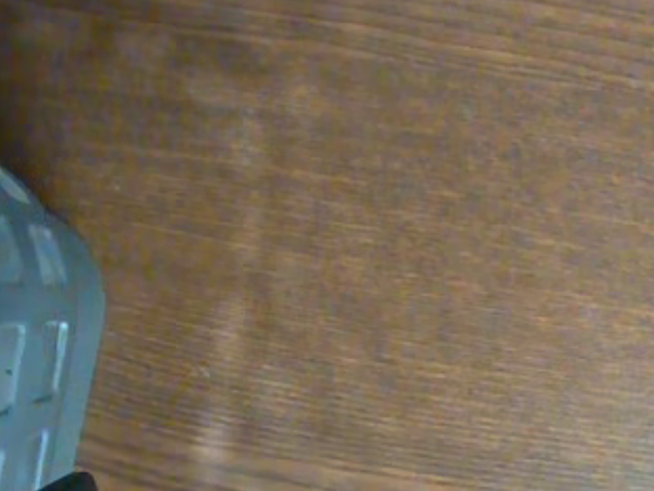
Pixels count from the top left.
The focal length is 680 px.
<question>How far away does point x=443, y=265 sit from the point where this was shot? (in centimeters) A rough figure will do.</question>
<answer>roughly 24 cm</answer>
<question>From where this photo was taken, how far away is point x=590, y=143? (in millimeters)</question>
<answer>roughly 229 mm</answer>
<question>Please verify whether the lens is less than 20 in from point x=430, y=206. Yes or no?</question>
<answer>yes</answer>
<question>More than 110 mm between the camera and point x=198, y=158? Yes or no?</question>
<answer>yes</answer>
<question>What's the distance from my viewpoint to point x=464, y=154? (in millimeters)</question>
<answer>roughly 237 mm</answer>
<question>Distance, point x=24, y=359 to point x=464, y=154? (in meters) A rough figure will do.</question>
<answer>roughly 0.15 m</answer>
